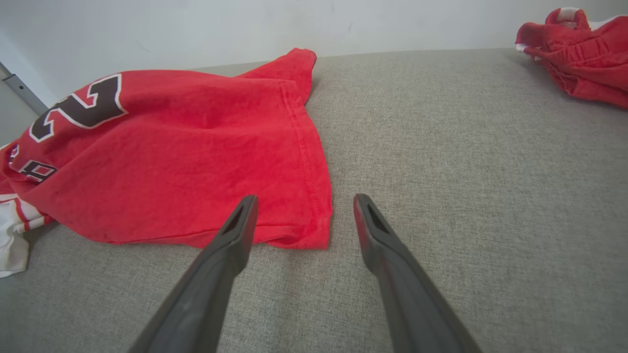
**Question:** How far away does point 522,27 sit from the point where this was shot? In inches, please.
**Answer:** 9.4 inches.

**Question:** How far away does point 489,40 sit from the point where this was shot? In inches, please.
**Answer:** 16.4 inches.

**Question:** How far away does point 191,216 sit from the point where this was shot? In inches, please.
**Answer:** 6.4 inches.

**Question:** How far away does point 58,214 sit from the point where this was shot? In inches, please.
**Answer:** 6.7 inches.

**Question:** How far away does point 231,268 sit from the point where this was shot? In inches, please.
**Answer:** 3.1 inches.

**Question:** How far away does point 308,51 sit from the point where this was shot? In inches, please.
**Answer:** 10.3 inches.

